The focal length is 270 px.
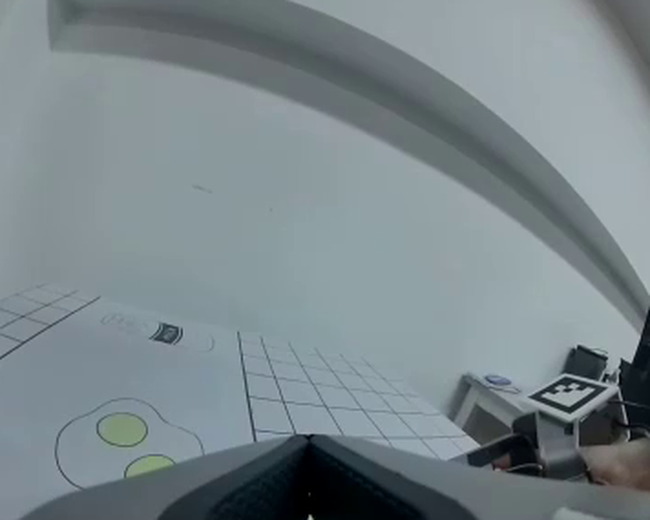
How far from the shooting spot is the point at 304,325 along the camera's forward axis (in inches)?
25.78

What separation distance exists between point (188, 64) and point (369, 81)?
0.422m

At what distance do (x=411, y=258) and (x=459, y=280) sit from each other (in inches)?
7.15

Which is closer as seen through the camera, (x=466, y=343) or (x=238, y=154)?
(x=238, y=154)

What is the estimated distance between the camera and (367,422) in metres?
0.324

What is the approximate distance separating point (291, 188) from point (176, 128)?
28.9cm

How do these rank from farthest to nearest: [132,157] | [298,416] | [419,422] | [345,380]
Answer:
[132,157] > [345,380] > [419,422] > [298,416]

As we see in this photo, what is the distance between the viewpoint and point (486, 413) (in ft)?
2.418

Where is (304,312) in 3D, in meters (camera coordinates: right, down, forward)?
(-0.051, 0.127, 0.653)

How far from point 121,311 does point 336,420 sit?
1.375 feet

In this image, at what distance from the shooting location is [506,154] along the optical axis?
2.327 ft

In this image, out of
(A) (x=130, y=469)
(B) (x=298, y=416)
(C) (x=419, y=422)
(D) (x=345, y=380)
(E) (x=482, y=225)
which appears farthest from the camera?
(E) (x=482, y=225)

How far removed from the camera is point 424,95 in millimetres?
630

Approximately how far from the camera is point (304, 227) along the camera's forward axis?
2.091 ft

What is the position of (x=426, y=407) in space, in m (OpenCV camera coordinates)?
(0.187, 0.262, 0.434)

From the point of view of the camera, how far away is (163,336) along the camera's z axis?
381 mm

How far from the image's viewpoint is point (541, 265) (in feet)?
2.825

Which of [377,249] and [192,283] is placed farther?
[377,249]

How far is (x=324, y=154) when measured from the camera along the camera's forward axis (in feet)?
2.084

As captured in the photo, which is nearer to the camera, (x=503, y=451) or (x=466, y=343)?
(x=503, y=451)

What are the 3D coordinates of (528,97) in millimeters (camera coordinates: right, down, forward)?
(530, -448, 603)

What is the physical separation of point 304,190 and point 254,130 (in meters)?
0.174

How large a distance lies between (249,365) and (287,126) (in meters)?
0.515
